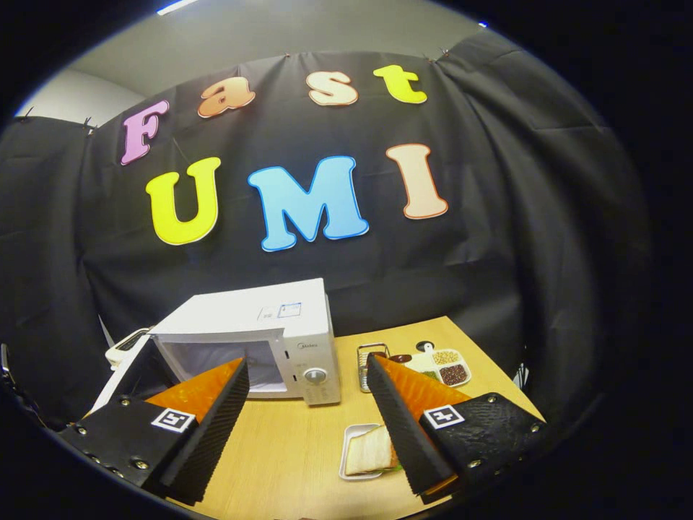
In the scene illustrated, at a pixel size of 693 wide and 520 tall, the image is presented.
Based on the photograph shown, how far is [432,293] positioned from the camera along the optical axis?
2.512 ft

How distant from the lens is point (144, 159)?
0.53 m

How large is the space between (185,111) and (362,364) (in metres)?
1.13

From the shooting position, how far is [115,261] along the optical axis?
1.809 feet

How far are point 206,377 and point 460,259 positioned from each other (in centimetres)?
82.5

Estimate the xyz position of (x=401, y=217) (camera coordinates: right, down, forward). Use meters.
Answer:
(0.183, -0.156, 0.736)

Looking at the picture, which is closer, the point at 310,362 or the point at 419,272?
the point at 310,362

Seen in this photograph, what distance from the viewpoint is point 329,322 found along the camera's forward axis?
429 mm

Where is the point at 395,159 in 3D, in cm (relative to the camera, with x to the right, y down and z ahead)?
(18.0, -38.2, 71.1)

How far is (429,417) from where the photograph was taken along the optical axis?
67 mm

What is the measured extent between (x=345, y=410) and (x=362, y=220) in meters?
0.61

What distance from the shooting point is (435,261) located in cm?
76.1

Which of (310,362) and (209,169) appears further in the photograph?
(209,169)

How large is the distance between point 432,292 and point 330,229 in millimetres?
425

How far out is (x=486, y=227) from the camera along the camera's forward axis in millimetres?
742

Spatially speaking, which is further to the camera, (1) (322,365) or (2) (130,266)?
(2) (130,266)

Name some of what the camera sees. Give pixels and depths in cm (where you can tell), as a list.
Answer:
- divided dish (444, 365): 49.0 cm
- sandwich tray (345, 466)
- open oven (274, 340): 38.9 cm

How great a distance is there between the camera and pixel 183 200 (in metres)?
0.60
